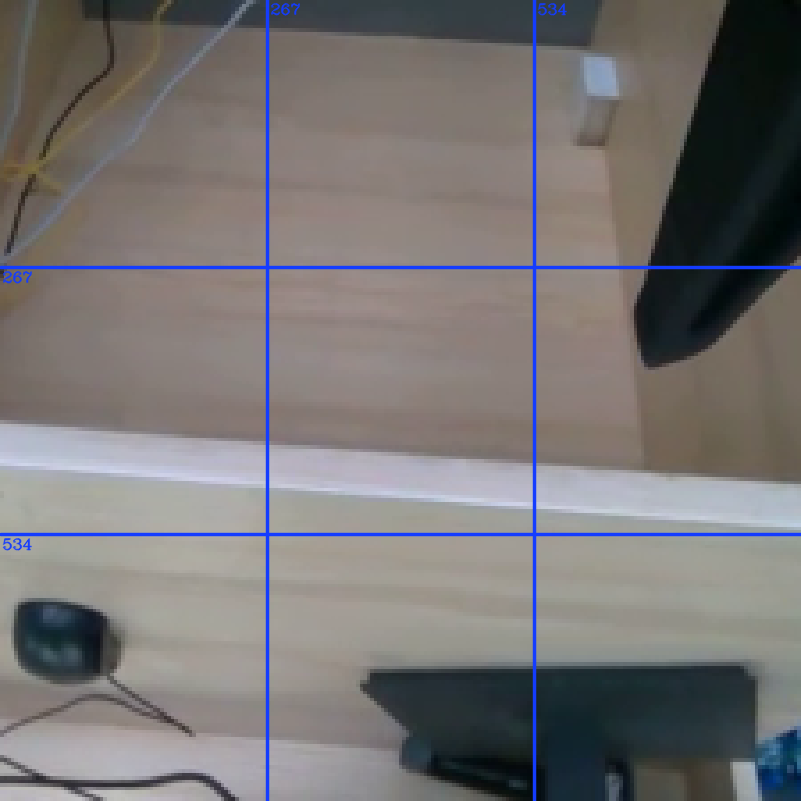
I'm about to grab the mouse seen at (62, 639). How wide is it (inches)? 2.2 inches
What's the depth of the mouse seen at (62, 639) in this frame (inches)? 18.0 inches
